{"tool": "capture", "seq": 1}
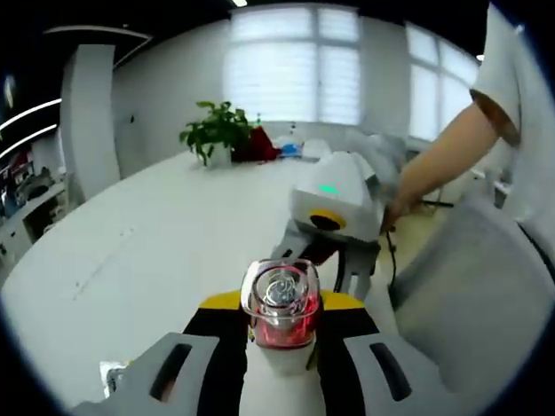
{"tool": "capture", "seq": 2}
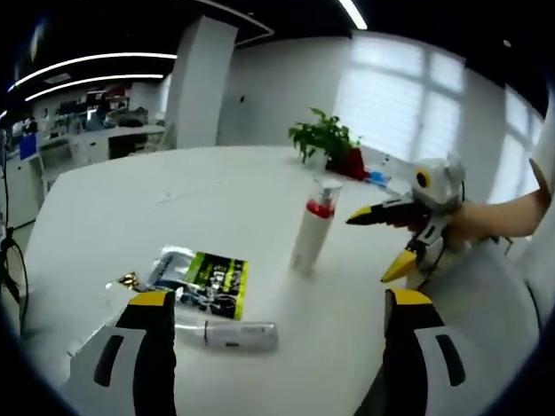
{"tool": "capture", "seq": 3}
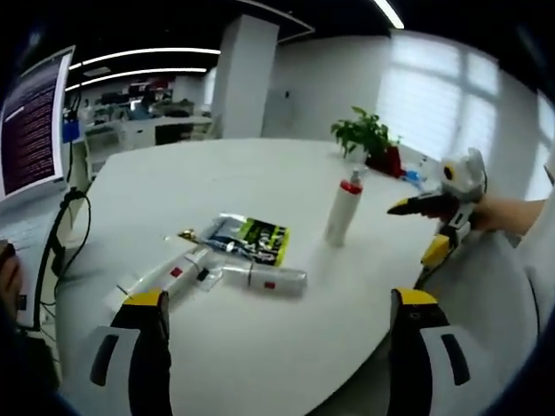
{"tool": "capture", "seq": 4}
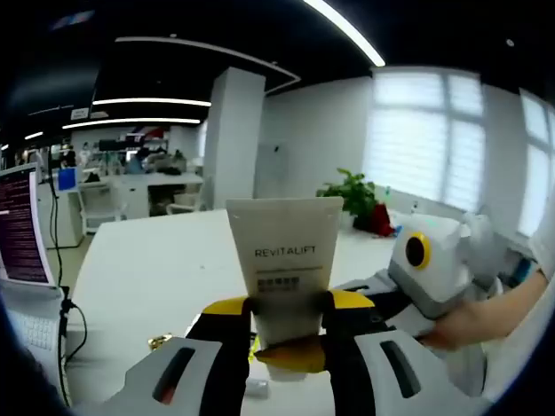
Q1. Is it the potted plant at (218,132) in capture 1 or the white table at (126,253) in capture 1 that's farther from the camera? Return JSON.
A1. {"estimate": "potted plant"}

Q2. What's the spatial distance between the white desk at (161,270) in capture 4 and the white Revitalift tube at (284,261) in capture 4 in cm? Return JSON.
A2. {"estimate_cm": 61.1}

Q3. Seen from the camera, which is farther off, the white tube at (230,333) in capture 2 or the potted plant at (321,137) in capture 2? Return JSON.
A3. {"estimate": "potted plant"}

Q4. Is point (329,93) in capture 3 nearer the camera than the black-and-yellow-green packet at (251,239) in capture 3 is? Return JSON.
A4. {"estimate": false}

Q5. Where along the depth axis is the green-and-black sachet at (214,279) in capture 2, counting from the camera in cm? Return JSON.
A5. {"estimate_cm": 26.7}

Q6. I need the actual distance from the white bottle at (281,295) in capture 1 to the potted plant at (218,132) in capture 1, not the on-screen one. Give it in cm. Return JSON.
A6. {"estimate_cm": 83.7}

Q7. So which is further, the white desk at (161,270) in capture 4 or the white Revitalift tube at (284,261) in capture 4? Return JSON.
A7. {"estimate": "white desk"}

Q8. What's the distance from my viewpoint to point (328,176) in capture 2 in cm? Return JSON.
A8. {"estimate_cm": 98.3}

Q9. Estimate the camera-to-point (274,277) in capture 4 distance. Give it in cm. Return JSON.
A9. {"estimate_cm": 9.5}

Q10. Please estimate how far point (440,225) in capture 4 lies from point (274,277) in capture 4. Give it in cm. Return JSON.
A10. {"estimate_cm": 12.0}

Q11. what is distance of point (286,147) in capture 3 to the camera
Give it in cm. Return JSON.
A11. {"estimate_cm": 113.5}

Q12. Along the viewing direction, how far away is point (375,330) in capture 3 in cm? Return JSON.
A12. {"estimate_cm": 21.0}

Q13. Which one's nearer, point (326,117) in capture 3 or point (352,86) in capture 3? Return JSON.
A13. {"estimate": "point (352,86) in capture 3"}

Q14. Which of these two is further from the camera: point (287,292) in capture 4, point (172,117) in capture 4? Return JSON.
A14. {"estimate": "point (172,117) in capture 4"}

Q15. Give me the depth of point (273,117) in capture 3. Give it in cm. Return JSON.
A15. {"estimate_cm": 362.8}

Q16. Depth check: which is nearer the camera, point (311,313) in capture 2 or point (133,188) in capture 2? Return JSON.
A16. {"estimate": "point (311,313) in capture 2"}

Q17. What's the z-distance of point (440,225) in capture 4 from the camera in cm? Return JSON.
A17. {"estimate_cm": 9.8}

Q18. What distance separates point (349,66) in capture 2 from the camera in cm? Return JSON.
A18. {"estimate_cm": 193.5}

